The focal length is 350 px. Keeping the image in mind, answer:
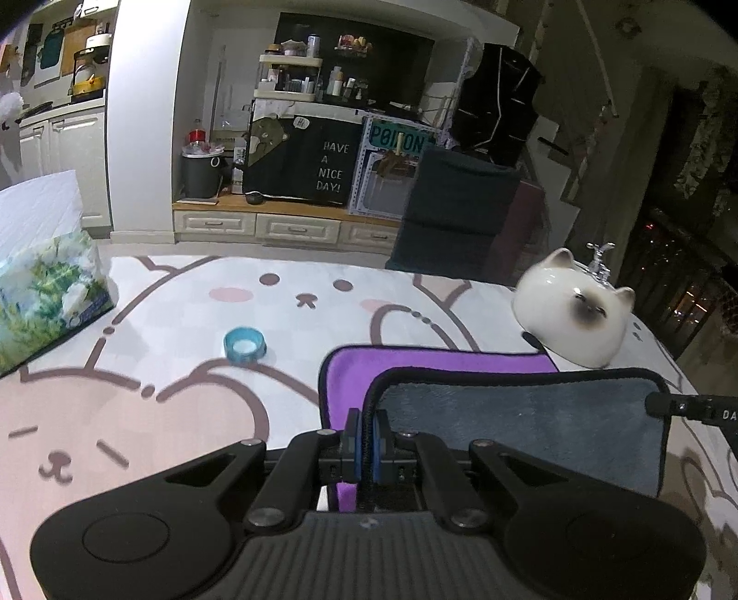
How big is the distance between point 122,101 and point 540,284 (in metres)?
2.05

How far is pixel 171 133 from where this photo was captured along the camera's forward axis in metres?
1.35

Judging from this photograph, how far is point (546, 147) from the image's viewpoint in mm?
1691

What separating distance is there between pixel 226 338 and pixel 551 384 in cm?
26.9

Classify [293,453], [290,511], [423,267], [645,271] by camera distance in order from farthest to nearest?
1. [645,271]
2. [423,267]
3. [293,453]
4. [290,511]

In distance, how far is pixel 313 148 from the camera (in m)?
1.67

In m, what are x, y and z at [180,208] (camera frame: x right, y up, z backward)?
(-1.069, 0.733, -1.662)

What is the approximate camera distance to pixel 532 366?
37.4 centimetres

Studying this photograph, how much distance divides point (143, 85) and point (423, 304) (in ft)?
6.15

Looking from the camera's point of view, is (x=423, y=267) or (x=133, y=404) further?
(x=423, y=267)

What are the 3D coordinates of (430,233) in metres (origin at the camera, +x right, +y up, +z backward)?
(0.209, 0.345, -1.108)

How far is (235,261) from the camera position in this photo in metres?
0.41

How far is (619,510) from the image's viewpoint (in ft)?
0.17

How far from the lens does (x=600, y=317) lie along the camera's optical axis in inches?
14.47

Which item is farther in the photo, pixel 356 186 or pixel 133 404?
pixel 356 186

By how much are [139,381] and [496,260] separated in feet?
6.78

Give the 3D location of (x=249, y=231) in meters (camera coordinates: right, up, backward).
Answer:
(-0.683, 0.608, -1.843)

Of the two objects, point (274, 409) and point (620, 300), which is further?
point (620, 300)

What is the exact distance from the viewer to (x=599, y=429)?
20.2cm

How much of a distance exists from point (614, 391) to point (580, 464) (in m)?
0.07

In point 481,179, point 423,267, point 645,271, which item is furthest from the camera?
point 645,271

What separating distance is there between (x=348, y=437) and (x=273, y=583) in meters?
0.07

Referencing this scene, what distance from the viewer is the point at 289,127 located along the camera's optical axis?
157.4 cm
